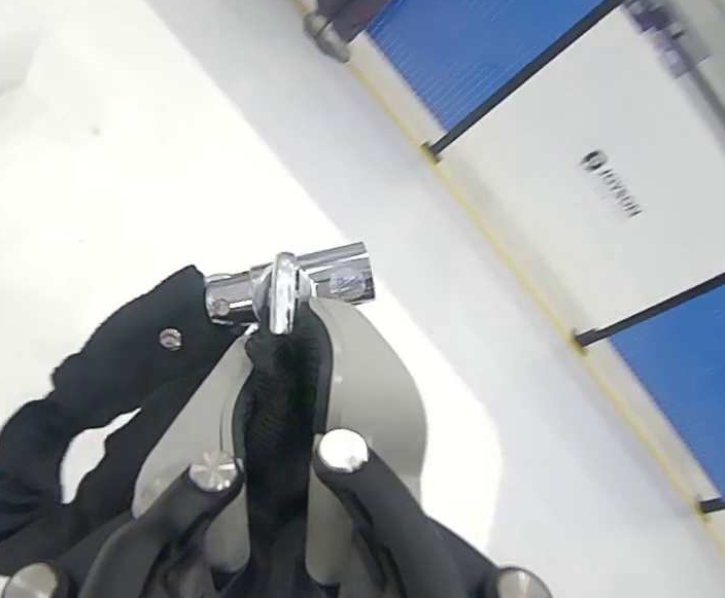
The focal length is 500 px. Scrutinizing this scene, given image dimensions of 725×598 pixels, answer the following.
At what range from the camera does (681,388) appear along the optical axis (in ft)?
10.595

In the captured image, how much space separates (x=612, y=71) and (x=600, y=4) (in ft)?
1.042

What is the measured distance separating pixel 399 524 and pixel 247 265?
1.137ft

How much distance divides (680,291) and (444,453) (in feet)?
9.959

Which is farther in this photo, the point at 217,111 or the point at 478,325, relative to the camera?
the point at 478,325

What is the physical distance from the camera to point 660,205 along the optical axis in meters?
2.864

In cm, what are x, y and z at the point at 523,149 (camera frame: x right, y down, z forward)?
(90.6, -82.5, 295.5)

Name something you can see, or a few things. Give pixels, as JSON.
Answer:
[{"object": "lock", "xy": [303, 286]}]

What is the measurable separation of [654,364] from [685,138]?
130.0cm

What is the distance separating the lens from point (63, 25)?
0.379 meters

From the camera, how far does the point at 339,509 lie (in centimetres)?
8.0

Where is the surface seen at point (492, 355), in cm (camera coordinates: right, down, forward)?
(61.4, 24.8, 235.4)

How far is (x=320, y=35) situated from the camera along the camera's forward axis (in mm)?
2645

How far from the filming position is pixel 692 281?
9.731 ft

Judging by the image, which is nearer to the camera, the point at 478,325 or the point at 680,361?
the point at 478,325

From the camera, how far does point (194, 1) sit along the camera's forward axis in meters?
2.010

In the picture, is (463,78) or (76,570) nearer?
(76,570)

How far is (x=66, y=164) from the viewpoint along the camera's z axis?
31.6 centimetres
